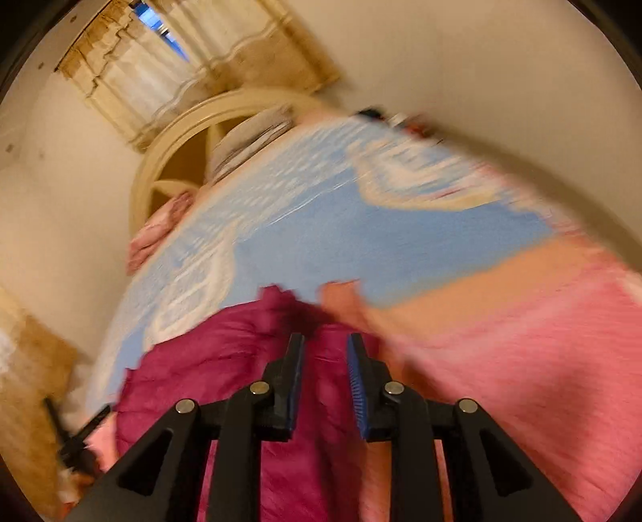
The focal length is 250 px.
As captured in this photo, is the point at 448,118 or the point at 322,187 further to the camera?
the point at 448,118

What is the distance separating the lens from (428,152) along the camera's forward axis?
325mm

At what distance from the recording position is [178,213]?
1.229 meters

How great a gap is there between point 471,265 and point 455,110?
4.821 feet

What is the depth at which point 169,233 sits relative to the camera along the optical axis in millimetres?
1127

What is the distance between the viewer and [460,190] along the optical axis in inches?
9.43

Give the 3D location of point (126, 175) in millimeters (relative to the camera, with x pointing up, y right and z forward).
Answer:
(766, -1495, 1305)

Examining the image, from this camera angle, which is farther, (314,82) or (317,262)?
(314,82)

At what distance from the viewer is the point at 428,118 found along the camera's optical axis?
1.386 metres

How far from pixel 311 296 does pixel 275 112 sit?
4.293ft

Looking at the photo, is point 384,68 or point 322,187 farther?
point 384,68

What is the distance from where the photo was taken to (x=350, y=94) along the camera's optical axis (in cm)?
129.2

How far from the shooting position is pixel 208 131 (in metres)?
1.249

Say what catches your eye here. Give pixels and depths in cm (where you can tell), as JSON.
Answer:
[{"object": "jacket", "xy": [225, 361]}, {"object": "bedspread", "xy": [521, 341], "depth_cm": 12.1}]

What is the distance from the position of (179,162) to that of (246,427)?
1782 millimetres

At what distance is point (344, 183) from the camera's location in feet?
1.238

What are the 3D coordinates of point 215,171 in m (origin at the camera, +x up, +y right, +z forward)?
(0.588, -0.604, 1.199)

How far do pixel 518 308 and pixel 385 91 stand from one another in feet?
5.710
